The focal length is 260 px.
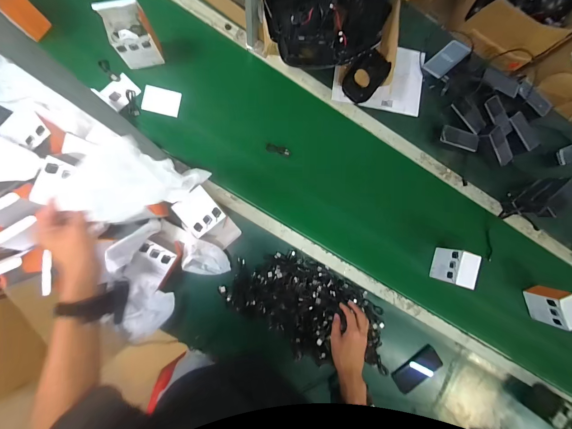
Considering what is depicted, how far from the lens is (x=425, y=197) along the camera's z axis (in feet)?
2.926

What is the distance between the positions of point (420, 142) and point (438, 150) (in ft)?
0.198

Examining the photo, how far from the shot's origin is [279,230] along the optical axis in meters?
0.787

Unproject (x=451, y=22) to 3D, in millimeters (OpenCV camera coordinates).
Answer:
(972, -1129, 1547)

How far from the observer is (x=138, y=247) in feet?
2.142

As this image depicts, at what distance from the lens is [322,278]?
778 millimetres

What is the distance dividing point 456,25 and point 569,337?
157.3 cm

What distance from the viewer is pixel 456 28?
4.745 feet

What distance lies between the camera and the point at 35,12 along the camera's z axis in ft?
2.187

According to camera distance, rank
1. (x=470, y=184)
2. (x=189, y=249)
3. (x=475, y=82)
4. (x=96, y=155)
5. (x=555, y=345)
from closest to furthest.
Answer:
1. (x=96, y=155)
2. (x=189, y=249)
3. (x=475, y=82)
4. (x=470, y=184)
5. (x=555, y=345)

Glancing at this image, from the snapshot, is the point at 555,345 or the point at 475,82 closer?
the point at 475,82

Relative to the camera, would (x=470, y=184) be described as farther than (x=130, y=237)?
Yes

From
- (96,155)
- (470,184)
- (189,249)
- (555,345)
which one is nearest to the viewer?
(96,155)

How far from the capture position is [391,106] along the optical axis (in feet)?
2.756

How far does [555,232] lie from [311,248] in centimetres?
88.7

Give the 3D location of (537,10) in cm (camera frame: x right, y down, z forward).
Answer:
(118.6, -96.2, 123.7)

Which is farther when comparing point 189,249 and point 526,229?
point 526,229

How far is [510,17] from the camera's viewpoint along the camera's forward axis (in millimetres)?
1165

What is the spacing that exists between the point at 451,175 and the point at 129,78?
1028 millimetres

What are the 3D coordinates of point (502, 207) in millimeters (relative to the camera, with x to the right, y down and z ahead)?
(717, -25, 872)

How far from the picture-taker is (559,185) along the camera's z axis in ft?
2.589

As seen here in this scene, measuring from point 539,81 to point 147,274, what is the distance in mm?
2217

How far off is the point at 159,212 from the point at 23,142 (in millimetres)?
310
